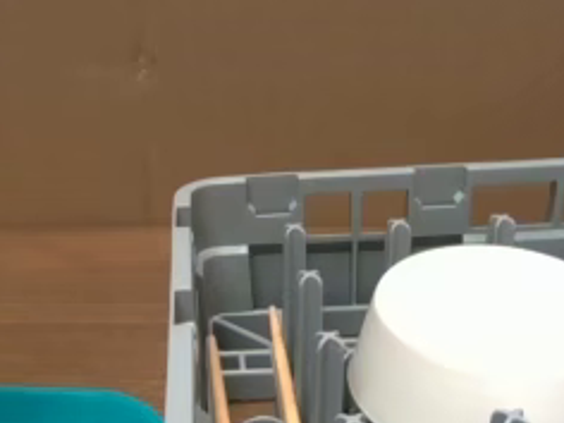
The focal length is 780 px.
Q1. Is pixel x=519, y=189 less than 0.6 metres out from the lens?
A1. Yes.

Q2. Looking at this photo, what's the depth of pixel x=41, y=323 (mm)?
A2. Somewhere near 488 millimetres.

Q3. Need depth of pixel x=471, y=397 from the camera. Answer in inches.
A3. The camera is 11.5 inches from pixel x=471, y=397.

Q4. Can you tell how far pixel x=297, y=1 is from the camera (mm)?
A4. About 563 millimetres.

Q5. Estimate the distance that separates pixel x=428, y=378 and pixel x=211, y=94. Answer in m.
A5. roughly 0.343 metres

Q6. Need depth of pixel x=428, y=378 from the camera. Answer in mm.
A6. About 300 millimetres from the camera.

